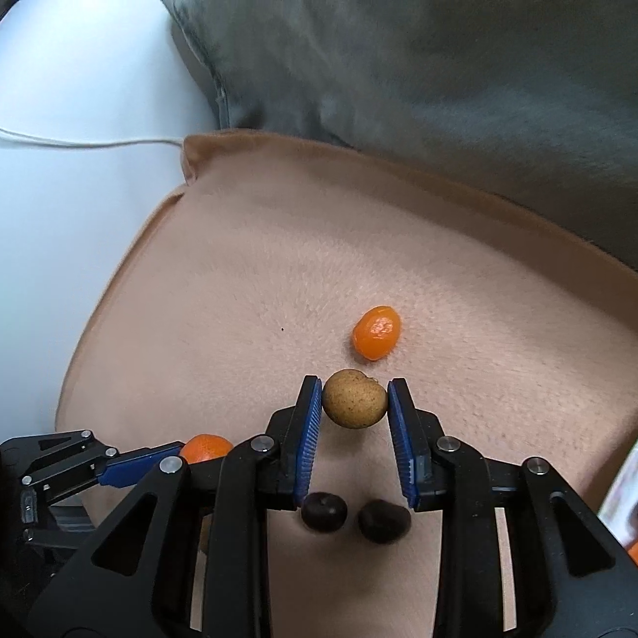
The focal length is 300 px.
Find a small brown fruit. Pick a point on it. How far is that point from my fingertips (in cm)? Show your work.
Where the fingertips would meet: at (353, 394), depth ≈ 12.9 cm
Small brown fruit: at (353, 397), depth ≈ 11.1 cm
Forward = object depth - fingertip depth = 11.1 - 12.9 = -1.8 cm
Right of the fingertips ≈ 0.0 cm
Down from the fingertips ≈ -0.4 cm
Distance = sqrt(forward^2 + right^2 + down^2) = sqrt((-1.8)^2 + 0.0^2 + (-0.4)^2) = 1.8 cm
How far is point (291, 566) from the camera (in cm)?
13.0
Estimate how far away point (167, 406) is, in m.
0.191
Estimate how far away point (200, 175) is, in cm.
27.2
